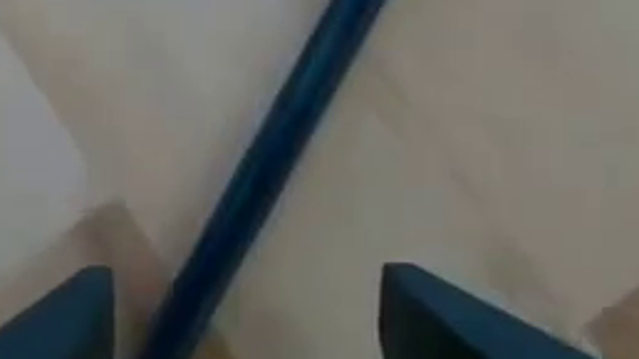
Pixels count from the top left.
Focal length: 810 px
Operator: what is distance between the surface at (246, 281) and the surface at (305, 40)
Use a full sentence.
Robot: The surface at (246, 281) and the surface at (305, 40) are 1.5 inches apart.
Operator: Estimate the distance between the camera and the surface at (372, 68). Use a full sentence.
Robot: The surface at (372, 68) has a depth from the camera of 4.9 inches.
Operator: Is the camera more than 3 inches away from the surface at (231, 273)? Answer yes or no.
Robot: yes
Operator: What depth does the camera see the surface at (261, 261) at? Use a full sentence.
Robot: Along the camera's viewing axis, the surface at (261, 261) is 4.8 inches out.
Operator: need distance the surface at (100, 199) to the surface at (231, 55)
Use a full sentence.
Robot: The distance from the surface at (100, 199) to the surface at (231, 55) is 1.2 inches.
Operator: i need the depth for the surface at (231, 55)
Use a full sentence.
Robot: Along the camera's viewing axis, the surface at (231, 55) is 4.8 inches out.
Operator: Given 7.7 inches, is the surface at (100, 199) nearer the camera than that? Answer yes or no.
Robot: yes
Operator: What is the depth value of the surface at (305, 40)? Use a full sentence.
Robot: The z-distance from the camera to the surface at (305, 40) is 4.9 inches.
